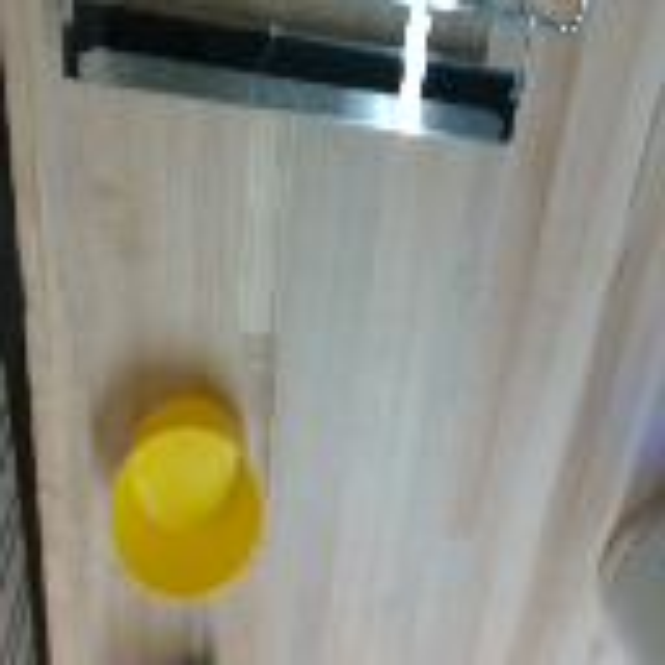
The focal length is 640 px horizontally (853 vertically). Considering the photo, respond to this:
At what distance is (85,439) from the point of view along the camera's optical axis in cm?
52.3

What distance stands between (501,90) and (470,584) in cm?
38.3

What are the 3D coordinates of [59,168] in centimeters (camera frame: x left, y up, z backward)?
(18.4, 8.2, -43.6)

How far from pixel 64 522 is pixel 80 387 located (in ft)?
0.353

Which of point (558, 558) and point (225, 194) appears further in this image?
point (558, 558)

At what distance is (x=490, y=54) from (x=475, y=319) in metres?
0.160

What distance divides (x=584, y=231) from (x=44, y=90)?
15.64 inches

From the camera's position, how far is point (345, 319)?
511 mm

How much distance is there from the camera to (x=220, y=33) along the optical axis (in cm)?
38.3

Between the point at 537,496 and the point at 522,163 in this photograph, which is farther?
the point at 537,496

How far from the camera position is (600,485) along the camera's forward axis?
618 millimetres

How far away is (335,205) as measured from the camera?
0.471 metres

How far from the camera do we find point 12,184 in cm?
43.7

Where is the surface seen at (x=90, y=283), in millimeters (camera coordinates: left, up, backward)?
(177, 26, -471)

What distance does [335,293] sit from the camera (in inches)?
19.70

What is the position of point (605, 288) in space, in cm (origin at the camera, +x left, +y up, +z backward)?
(-22.3, 2.6, -53.0)

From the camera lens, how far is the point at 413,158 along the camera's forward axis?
1.524 ft

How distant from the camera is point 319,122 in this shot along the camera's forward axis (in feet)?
1.461

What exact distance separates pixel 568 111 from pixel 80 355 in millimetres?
387

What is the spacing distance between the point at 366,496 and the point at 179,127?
0.297 meters
